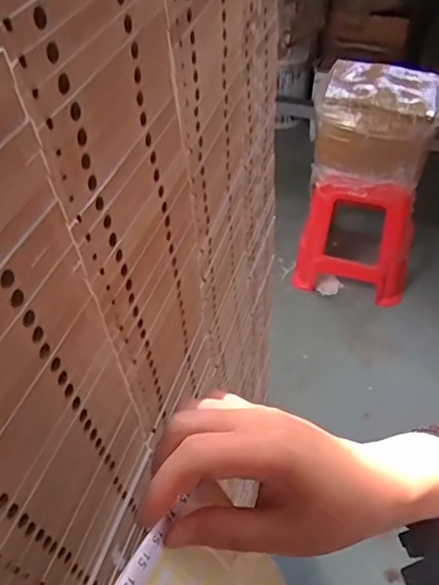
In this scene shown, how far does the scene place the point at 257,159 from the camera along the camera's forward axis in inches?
25.44

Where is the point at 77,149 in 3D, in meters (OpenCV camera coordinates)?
(-0.065, -0.065, 0.261)

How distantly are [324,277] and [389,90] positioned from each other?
0.699m

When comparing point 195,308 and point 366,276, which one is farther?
point 366,276

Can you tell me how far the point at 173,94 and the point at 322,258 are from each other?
1.626 meters

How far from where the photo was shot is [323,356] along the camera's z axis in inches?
65.96

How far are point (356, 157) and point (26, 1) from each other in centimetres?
156.2

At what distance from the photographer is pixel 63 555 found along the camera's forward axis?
310 millimetres

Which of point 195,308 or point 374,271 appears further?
point 374,271

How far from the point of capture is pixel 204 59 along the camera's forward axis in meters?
0.391

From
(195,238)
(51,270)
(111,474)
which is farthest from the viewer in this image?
(195,238)

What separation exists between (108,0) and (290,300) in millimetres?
1723

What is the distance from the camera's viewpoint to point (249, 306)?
740mm

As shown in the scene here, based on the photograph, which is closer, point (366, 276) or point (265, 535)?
point (265, 535)

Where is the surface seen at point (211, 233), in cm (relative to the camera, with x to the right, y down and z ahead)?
(-0.7, -5.4, 50.1)

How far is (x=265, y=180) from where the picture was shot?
703 mm

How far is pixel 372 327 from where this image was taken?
1958 mm

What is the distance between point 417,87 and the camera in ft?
5.537

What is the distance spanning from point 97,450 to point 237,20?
0.354 m

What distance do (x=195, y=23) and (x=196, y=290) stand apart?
0.693 ft

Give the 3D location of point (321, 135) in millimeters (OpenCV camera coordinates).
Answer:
(314, -469, 1633)

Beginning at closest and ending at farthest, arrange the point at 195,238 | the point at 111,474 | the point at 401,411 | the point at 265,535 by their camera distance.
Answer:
the point at 265,535 < the point at 111,474 < the point at 195,238 < the point at 401,411

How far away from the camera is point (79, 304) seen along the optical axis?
27.9 centimetres
